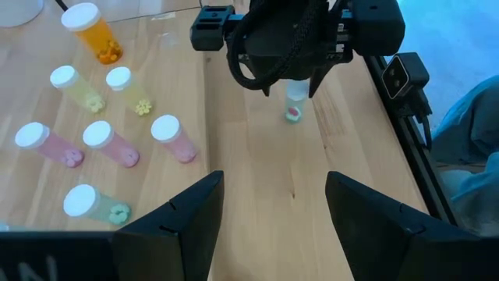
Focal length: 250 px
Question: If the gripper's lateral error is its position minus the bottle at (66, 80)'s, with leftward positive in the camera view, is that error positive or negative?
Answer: negative

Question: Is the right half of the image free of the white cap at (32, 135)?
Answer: yes

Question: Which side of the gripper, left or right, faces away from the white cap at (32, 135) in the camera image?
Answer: right

